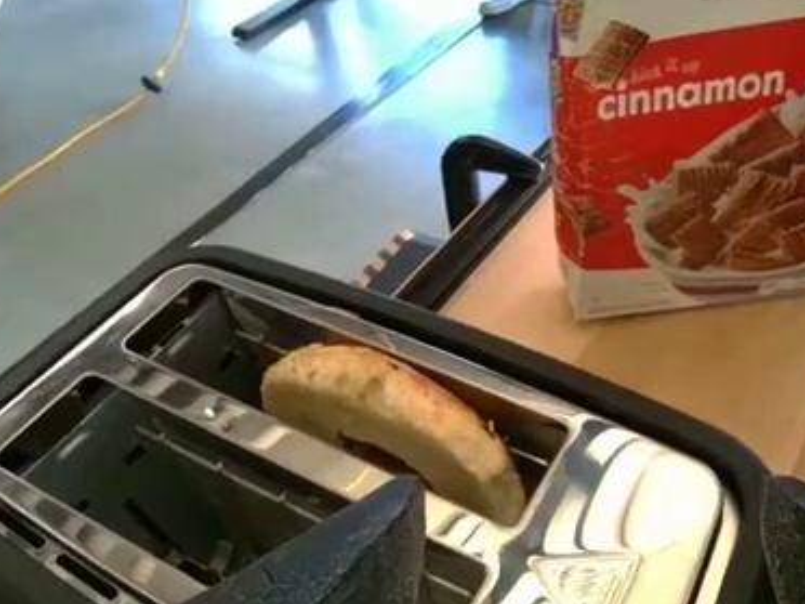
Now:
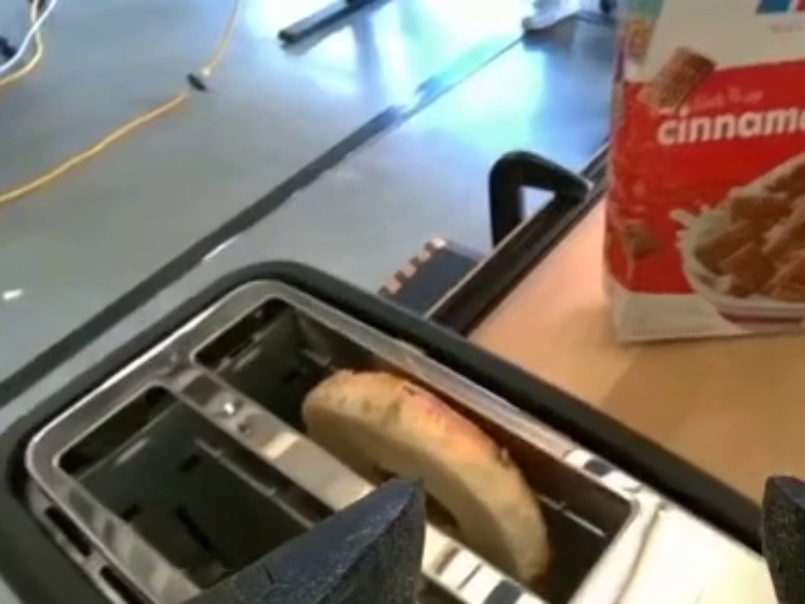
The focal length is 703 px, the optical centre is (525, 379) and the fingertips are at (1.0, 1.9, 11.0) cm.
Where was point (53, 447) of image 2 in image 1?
out of view
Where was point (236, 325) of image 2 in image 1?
[162, 311]
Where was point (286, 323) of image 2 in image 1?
[216, 305]
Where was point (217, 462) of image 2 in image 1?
[161, 445]
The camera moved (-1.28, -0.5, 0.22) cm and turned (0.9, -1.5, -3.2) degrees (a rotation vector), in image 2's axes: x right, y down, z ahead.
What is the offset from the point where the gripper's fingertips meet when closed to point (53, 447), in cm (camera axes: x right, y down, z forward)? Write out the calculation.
Same point in image 1: out of view, so can't triangulate
Depth by eye: about 20.0 cm
Right of the camera: about -13.6 cm
Down from the camera: about 1.9 cm
Offset = (right, down, depth) - fingertips = (-13.6, 1.9, 20.0) - (1.0, 1.9, 11.0) = (-14.6, 0.0, 9.0) cm
If I closed now, would that point be between the fingertips? no
